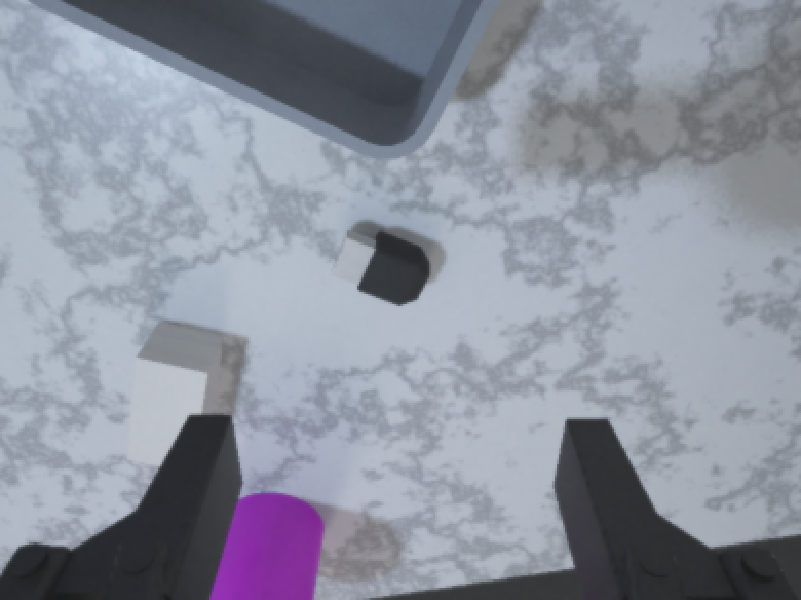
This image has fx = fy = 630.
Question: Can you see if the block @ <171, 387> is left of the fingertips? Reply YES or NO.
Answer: YES

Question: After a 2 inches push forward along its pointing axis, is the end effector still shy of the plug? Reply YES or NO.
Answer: YES

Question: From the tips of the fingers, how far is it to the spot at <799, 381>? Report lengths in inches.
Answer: Approximately 9.9 inches

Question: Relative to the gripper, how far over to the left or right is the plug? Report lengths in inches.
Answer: Left 0.3 inches

